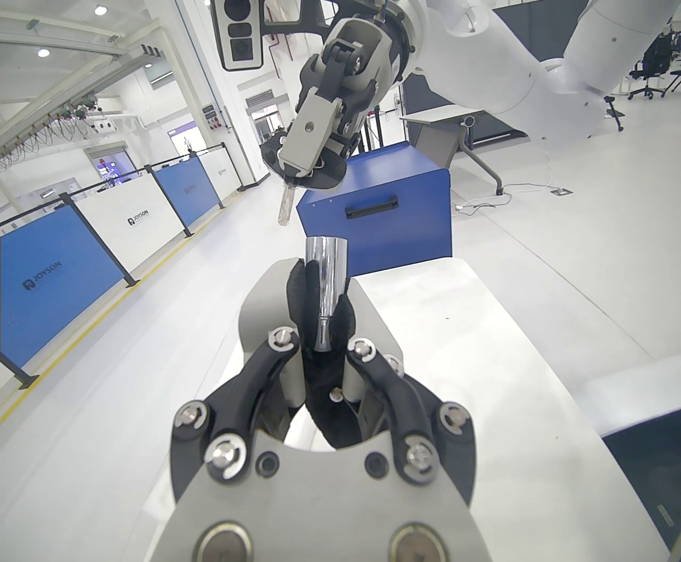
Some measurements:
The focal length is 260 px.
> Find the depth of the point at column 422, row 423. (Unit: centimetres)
6.5cm
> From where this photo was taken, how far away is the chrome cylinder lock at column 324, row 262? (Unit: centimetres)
11.5cm
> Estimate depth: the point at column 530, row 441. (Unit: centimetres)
29.9cm
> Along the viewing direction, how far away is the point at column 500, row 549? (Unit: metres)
0.229m
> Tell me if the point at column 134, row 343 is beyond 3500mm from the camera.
No
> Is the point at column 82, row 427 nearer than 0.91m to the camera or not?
No
